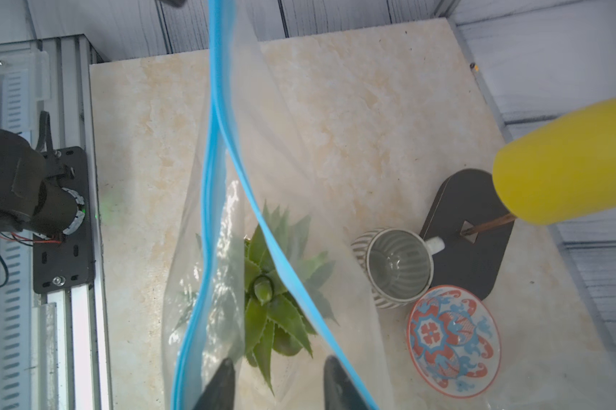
What's the forward offset of the cup from the fingertips along the tool axis?
(a) 10.3 centimetres
(b) 48.2 centimetres
(c) 22.3 centimetres
c
Along the approach vector, what's the offset from the TCP to the bowl near column 452, row 334?
(a) 9.2 centimetres
(b) 17.3 centimetres
b
Would you need to slide right to line up with the bowl near column 452, row 334?
(a) Yes
(b) No
a
left/right distance from the fingertips to the cup
(a) left by 15.1 centimetres
(b) right by 15.1 centimetres
b
